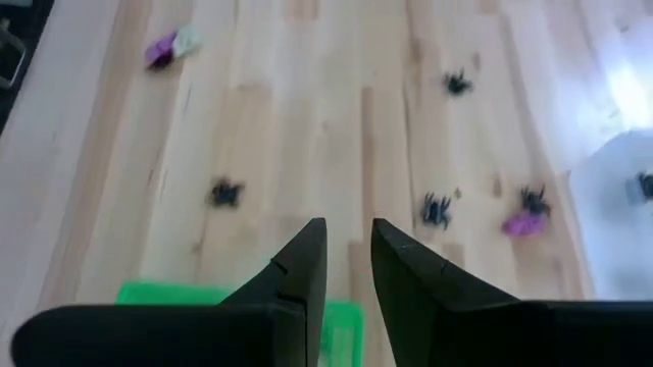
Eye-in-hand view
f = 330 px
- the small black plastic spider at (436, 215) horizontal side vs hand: right
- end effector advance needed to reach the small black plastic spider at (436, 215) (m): 0.164
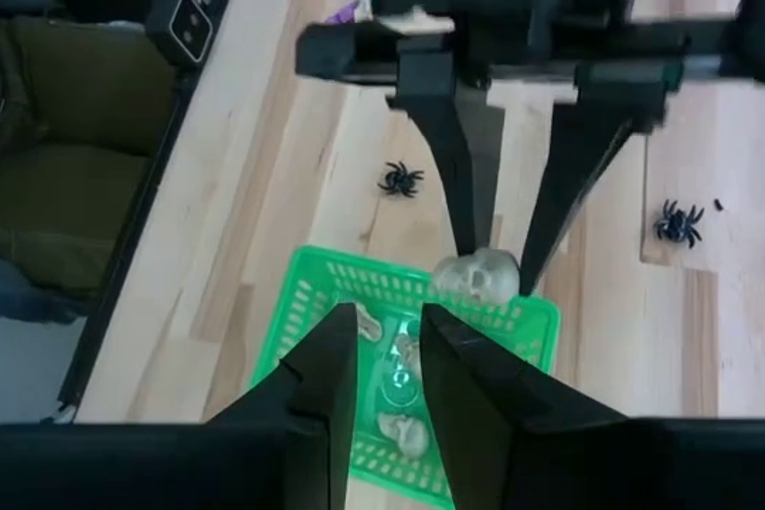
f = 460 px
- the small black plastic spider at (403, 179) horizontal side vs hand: right
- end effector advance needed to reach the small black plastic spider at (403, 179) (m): 0.240
